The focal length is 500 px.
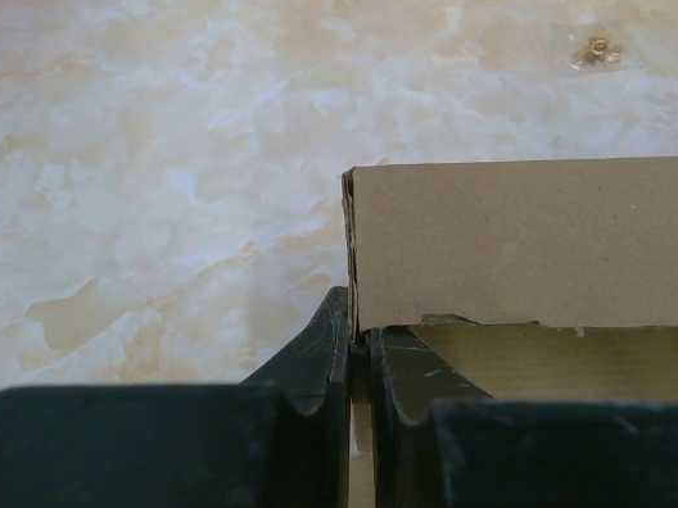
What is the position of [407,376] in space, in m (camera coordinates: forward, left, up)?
(0.082, -0.011, -0.020)

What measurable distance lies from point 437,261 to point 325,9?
9.53 inches

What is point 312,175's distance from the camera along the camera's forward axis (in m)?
0.249

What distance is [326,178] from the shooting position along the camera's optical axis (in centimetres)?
24.8

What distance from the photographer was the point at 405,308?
114mm

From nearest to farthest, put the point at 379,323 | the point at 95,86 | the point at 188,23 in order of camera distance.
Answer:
1. the point at 379,323
2. the point at 95,86
3. the point at 188,23

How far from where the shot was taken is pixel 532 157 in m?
0.250

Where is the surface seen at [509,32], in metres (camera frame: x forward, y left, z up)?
(0.290, -0.102, 0.132)

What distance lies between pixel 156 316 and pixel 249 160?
8.8cm

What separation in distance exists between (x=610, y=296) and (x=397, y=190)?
0.186ft

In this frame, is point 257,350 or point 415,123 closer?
point 257,350

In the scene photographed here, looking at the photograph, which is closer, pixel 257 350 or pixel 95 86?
pixel 257 350

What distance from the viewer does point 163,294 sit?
8.79 inches

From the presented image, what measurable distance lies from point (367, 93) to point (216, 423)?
0.852ft

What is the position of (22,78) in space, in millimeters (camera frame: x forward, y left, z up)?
(285, 180, 100)

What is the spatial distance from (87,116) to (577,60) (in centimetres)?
27.5

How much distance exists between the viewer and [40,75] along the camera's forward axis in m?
0.286

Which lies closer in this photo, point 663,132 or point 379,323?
point 379,323

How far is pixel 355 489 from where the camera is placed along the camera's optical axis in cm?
10.1

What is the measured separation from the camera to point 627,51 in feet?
0.921

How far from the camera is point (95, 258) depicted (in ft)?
0.763

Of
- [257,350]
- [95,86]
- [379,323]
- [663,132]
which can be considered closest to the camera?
[379,323]

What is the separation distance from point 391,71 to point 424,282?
197mm
